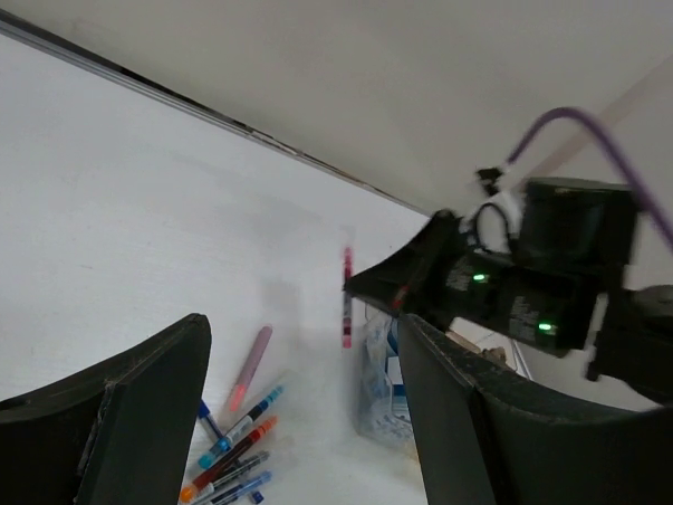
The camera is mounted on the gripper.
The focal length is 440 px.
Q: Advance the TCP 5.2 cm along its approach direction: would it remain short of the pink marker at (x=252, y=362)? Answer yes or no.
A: yes
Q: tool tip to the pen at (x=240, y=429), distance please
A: roughly 26 cm
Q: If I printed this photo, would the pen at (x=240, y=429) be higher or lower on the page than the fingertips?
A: lower
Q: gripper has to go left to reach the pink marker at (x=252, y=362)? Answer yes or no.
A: yes
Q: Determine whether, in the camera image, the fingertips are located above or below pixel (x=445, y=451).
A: above
